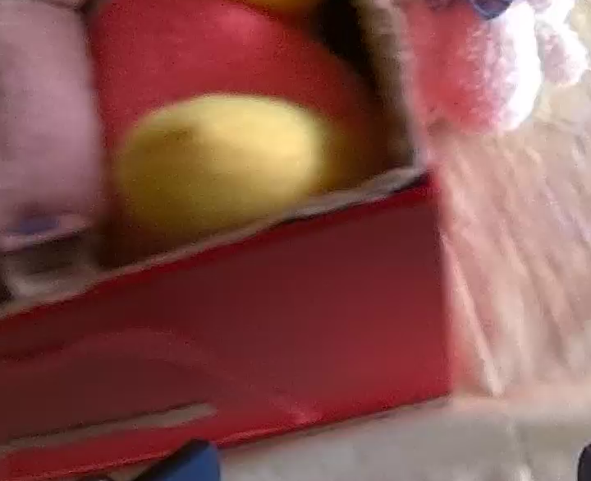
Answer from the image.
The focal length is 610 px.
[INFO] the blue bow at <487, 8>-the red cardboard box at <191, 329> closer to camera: the red cardboard box
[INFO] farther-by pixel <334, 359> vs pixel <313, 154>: 4 cm
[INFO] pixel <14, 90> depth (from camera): 12 cm
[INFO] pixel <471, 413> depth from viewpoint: 19 cm
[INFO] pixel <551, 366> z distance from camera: 19 cm
